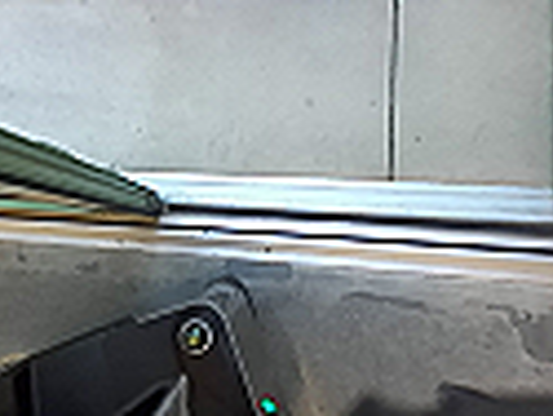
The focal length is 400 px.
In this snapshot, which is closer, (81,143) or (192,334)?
(192,334)

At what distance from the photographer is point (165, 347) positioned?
0.697 m

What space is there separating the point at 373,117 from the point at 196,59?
405 mm

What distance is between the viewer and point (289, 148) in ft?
3.113

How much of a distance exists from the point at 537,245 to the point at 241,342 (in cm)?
61.5

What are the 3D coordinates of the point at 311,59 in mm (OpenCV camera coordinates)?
(87, -367, 992)

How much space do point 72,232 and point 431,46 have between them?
954mm

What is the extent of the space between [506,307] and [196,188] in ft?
2.359

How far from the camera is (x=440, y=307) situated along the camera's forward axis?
860 millimetres

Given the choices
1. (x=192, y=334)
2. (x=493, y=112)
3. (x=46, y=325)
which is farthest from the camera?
(x=46, y=325)

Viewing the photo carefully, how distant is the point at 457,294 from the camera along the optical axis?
0.856 meters

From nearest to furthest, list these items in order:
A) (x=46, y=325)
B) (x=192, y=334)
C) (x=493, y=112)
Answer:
(x=192, y=334) → (x=493, y=112) → (x=46, y=325)

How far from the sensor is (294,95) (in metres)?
0.991

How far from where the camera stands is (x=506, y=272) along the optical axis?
0.837m

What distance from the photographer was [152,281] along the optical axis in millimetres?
961

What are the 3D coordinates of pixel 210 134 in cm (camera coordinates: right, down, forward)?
(-16.9, -18.6, 100.9)

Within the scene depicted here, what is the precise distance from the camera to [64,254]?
102.5 cm

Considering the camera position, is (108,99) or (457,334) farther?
(108,99)

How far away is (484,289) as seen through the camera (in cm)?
84.9

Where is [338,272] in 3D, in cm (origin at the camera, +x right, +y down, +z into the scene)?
(13.6, 14.2, 89.5)

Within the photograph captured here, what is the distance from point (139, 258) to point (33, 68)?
662 mm

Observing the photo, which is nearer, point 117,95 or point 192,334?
point 192,334

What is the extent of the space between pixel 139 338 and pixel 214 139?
51.2 cm
